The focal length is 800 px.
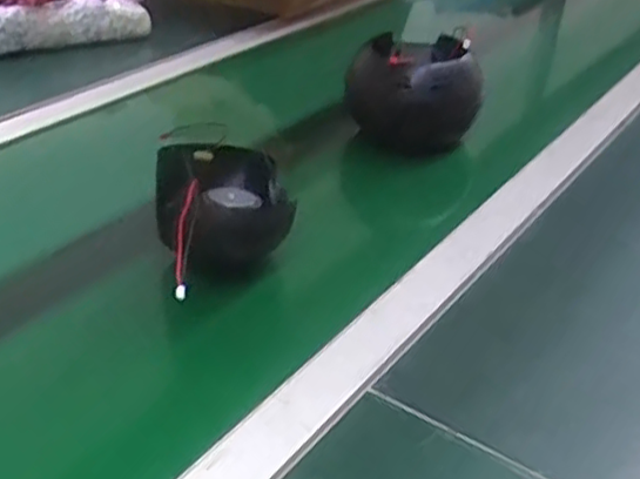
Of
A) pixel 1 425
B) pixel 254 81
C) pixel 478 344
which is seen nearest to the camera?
pixel 478 344

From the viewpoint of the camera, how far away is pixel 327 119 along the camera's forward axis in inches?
31.12

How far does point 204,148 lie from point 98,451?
376 mm

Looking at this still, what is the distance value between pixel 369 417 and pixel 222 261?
0.169 metres

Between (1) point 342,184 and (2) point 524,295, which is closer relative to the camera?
(2) point 524,295

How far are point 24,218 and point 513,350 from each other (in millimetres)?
790

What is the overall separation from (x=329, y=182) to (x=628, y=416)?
16.19 inches

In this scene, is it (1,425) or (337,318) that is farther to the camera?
(337,318)

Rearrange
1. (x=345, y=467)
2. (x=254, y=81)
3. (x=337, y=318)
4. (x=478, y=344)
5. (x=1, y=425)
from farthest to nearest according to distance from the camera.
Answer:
(x=254, y=81)
(x=337, y=318)
(x=1, y=425)
(x=478, y=344)
(x=345, y=467)

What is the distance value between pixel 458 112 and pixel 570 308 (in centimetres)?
25.8

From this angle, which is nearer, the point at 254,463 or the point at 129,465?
the point at 254,463

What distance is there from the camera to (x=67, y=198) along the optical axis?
112.7 cm

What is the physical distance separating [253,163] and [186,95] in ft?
1.855

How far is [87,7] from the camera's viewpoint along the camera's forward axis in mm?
976

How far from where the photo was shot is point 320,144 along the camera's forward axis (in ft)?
2.660

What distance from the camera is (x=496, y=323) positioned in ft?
1.938

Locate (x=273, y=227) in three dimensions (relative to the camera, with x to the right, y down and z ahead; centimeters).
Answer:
(-3.3, -0.9, 56.6)

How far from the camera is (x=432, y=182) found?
786 millimetres

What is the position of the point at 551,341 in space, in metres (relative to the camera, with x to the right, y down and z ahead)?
(0.163, 0.072, 0.562)

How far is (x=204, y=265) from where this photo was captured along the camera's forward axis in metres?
0.566

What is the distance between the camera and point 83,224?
113.7 cm

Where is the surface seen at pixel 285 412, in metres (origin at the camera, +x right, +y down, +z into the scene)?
(-0.020, 0.103, 0.476)

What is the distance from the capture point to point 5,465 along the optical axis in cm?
80.6
